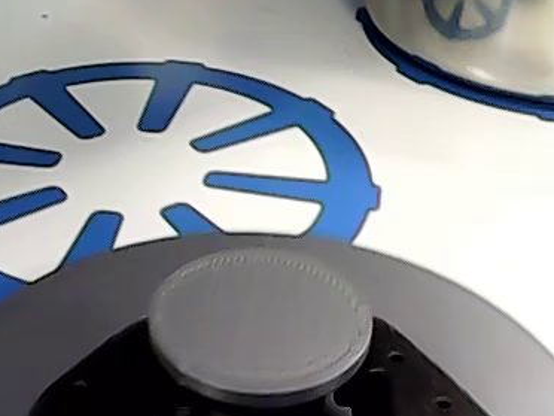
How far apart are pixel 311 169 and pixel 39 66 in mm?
84

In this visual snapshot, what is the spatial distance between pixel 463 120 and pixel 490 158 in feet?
0.060

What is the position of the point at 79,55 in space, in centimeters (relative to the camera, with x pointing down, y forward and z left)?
(-4.0, 25.2, 5.2)

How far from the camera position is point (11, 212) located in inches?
7.39

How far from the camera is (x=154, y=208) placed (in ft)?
0.624

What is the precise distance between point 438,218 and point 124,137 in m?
0.071

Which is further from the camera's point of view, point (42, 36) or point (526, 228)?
point (42, 36)

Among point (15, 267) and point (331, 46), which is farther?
point (331, 46)

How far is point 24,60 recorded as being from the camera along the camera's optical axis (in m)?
0.249

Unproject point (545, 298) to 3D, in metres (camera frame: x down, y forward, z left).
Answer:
(0.016, 0.169, -0.046)

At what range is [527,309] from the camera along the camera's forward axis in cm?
16.6

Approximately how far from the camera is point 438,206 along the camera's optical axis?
0.634 ft

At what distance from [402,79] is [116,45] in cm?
7.6

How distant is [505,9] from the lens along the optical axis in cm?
21.8

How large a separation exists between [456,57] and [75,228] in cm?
10.3

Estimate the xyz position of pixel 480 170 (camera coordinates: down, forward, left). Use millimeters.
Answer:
(-8, 206, -43)

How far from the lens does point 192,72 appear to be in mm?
244

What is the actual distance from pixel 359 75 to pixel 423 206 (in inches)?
2.41

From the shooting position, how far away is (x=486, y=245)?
18.2cm

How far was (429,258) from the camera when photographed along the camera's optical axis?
178 millimetres
